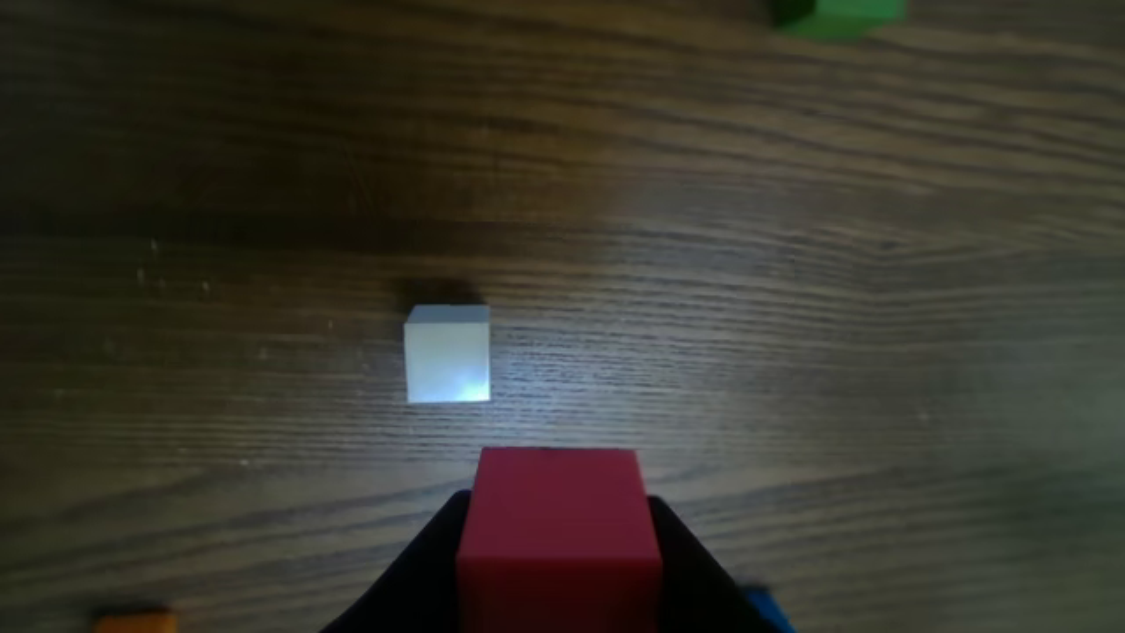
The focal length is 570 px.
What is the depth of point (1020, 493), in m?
0.243
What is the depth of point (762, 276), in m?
0.208
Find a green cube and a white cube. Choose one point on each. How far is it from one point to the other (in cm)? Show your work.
Green cube: at (830, 25), depth: about 17.6 cm
White cube: at (447, 327), depth: about 17.1 cm
Offset in the image plane: about 15.1 cm
Depth offset = 17.6 - 17.1 = 0.5 cm
Distance = sqrt(offset in the image plane^2 + depth offset^2) = sqrt(15.1^2 + 0.5^2) = 15.1 cm
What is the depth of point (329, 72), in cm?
17.8
